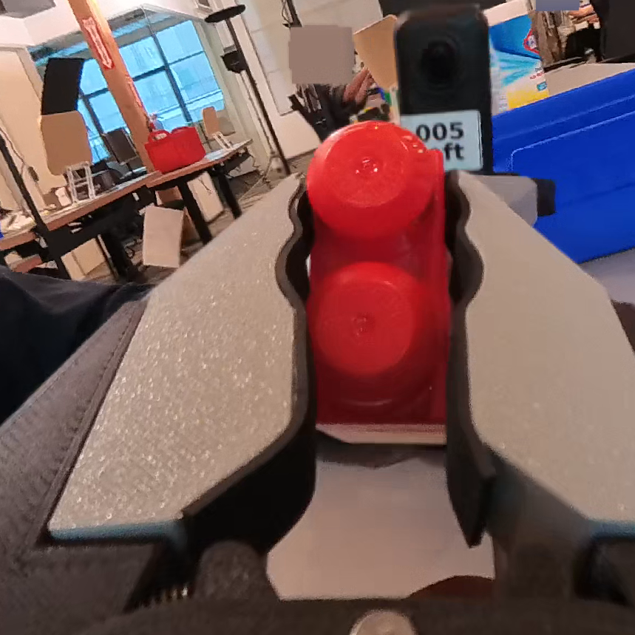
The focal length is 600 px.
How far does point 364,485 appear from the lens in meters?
0.310

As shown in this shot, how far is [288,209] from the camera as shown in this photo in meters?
0.118

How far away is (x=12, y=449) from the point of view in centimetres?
7.8

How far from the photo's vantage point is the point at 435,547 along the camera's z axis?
0.842ft

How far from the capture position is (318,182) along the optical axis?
0.118 m

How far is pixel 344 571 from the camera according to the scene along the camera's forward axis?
0.267m

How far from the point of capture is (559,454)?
0.070 meters

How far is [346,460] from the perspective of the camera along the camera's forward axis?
336mm
